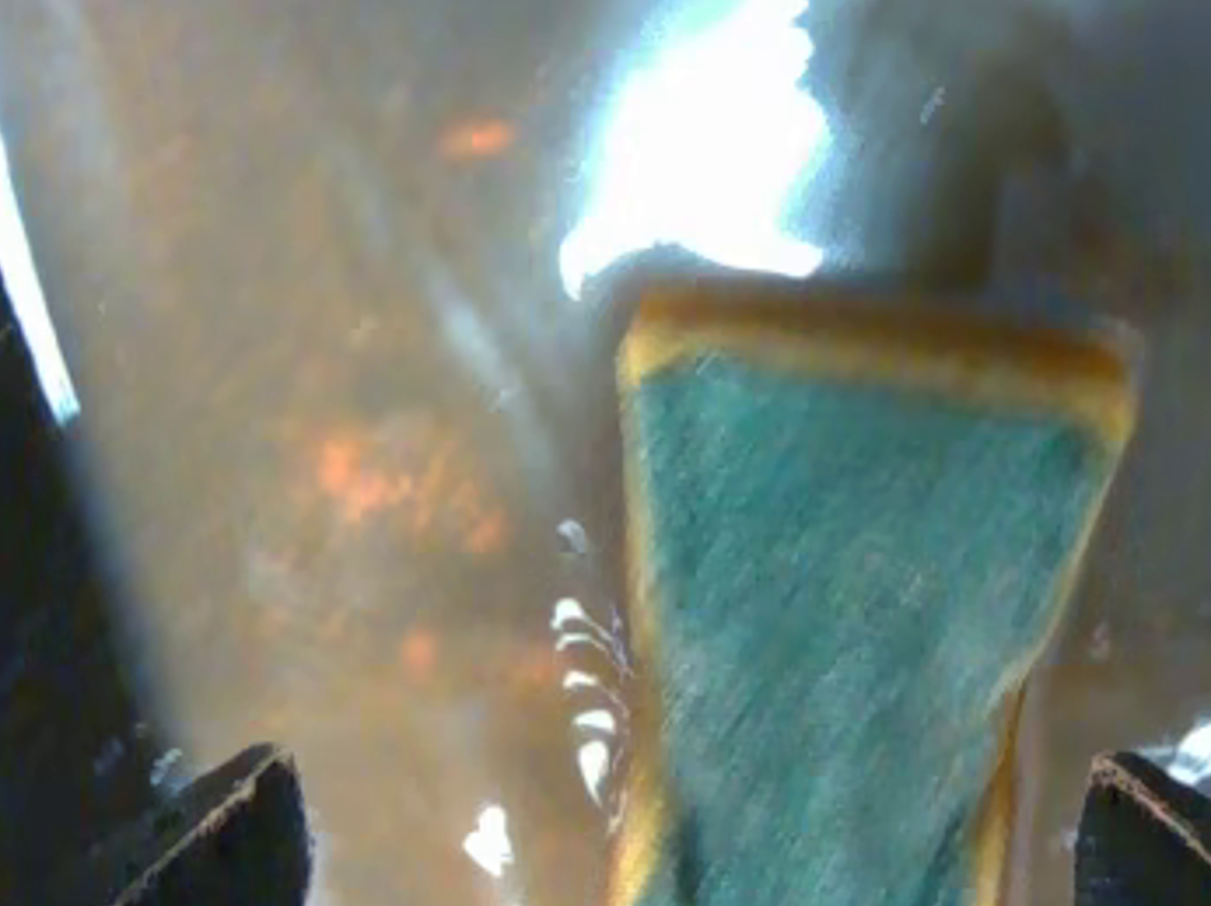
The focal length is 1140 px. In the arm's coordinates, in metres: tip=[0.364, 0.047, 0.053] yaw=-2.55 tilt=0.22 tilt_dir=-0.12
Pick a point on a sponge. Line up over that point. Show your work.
Sponge: pixel (887, 585)
Going straight down, the gripper lands at: (759, 537)
Error right in the picture ~ 0.016 m
Error up in the picture ~ 0.002 m
Picture right, in the arm's axes = (cos(yaw), sin(yaw)) = (cos(-2.55), sin(-2.55)) = (-0.830, -0.558)
Picture up, in the arm's axes = (-sin(yaw), cos(yaw)) = (0.558, -0.830)
Move = error right * picture right + error up * picture up = 0.016 * (-0.830, -0.558) + 0.002 * (0.558, -0.830) = (-0.012, -0.011) m
Target = tip + move = (0.364, 0.047) + (-0.012, -0.011) = (0.352, 0.036) m
Length of the move = sqrt((-0.012)**2 + (-0.011)**2) = 0.016 m
Lined up to begin with (within 0.02 m)? 0.016 < 0.02, so yes
